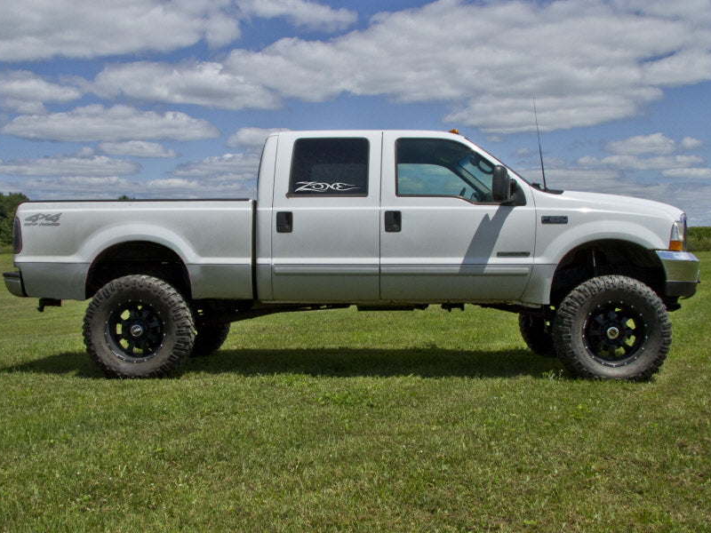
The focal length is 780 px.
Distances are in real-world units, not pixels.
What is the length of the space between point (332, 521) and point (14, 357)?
6.38 m

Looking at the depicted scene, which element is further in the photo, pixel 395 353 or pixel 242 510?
pixel 395 353

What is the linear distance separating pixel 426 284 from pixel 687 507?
3.44m

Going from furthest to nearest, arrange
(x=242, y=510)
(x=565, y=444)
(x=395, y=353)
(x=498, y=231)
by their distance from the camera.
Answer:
1. (x=395, y=353)
2. (x=498, y=231)
3. (x=565, y=444)
4. (x=242, y=510)

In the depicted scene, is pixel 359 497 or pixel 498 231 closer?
pixel 359 497

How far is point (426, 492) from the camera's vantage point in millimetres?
3912

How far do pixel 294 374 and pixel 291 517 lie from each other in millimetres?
3543

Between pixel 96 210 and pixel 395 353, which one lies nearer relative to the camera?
pixel 96 210

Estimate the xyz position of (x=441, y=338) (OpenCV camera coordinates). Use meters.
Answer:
(1.10, 0.93, 10.07)

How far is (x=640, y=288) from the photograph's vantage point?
22.3 feet

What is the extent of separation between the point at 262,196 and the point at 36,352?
407 cm

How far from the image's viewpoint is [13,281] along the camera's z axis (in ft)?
24.1

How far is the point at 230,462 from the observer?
4.46m

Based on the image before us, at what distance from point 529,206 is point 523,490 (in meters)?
3.39

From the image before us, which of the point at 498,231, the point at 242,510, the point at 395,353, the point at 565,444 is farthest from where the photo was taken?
the point at 395,353

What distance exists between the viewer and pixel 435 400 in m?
5.96

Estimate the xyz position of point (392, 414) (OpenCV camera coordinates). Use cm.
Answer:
(26, 104, 551)

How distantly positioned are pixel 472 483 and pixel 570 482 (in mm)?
515

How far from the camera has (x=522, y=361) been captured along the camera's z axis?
26.5 feet

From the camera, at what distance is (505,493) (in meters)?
3.92

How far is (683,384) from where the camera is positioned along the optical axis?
21.8ft

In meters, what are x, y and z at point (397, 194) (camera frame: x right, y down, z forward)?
(0.37, -0.63, 6.86)

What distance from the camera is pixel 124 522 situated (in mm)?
3619
